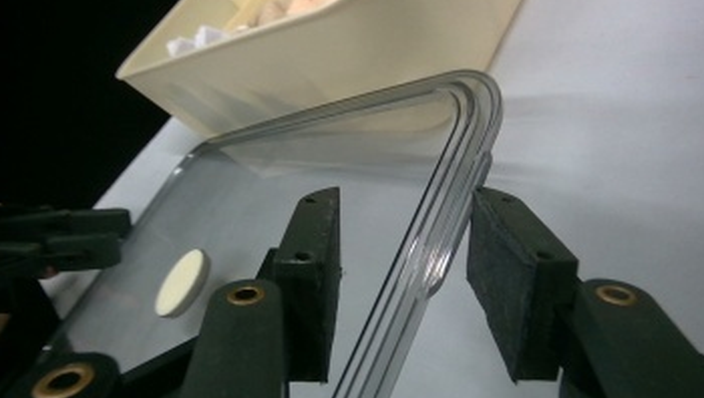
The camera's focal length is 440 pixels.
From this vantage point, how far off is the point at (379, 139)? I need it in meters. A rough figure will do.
The point at (379, 139) sits about 0.22 meters away.
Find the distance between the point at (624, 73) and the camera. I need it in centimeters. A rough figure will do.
15 centimeters.
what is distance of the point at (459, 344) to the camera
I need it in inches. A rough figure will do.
Somewhere near 5 inches.
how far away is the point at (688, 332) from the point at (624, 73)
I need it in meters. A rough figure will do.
0.10 meters
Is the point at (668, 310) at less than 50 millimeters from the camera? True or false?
false
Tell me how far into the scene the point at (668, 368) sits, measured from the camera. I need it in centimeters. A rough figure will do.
5 centimeters or so.
